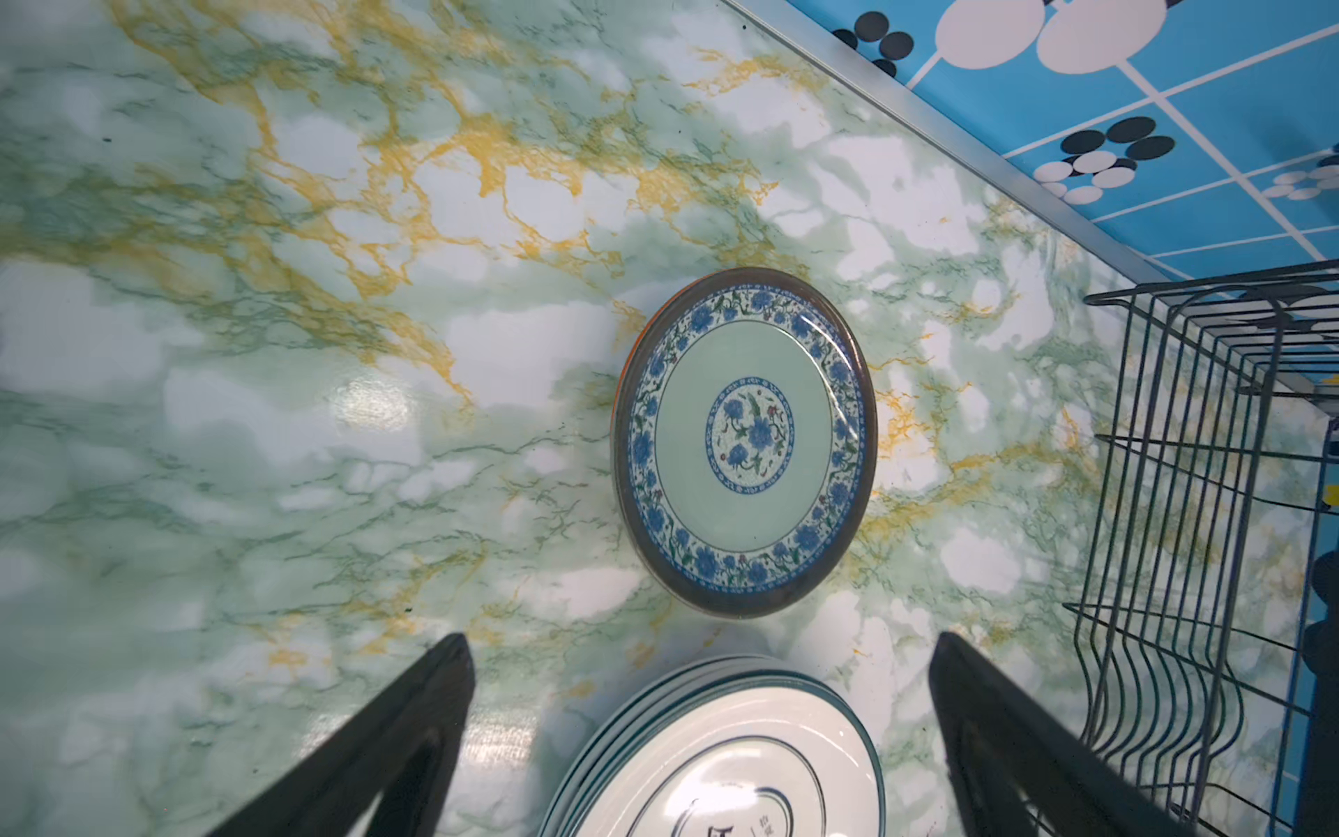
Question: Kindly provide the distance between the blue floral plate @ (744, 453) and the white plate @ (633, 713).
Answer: 12.5 cm.

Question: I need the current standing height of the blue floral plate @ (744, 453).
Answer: 4.4 cm.

